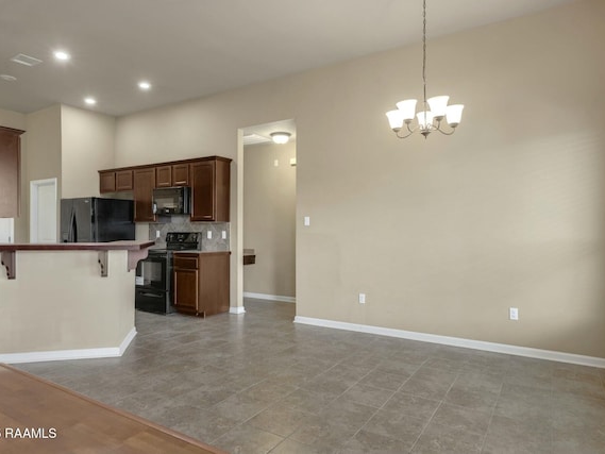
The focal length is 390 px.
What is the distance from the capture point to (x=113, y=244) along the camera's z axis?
3.62 metres

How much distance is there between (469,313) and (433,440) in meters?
2.07

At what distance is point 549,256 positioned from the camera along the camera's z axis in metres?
3.67

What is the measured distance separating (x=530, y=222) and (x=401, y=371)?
6.15 ft

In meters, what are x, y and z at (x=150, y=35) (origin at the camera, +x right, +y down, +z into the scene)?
(-1.59, -2.01, 4.14)

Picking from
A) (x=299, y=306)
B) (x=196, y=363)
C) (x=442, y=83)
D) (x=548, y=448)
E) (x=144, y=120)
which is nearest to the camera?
(x=548, y=448)

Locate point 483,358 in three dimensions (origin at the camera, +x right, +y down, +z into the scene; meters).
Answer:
(1.68, 1.22, 3.67)

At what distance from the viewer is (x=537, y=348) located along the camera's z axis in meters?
3.70

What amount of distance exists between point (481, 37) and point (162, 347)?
447 cm

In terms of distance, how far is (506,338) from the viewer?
3.84 m

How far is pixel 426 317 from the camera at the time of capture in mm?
4260

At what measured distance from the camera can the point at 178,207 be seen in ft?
18.9

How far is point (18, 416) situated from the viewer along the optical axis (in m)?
1.99

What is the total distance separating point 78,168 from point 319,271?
4527 millimetres

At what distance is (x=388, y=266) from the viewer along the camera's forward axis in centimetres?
450

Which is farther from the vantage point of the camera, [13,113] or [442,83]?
[13,113]

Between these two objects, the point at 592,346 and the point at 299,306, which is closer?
the point at 592,346

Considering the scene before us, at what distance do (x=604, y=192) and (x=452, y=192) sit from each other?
49.8 inches

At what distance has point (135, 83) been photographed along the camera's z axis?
18.0ft

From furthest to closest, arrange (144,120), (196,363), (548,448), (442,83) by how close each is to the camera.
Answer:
(144,120) → (442,83) → (196,363) → (548,448)

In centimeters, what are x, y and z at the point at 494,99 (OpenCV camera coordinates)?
(190, -126, 390)

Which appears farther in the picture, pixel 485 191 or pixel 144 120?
pixel 144 120

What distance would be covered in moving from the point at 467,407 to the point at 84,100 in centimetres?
659
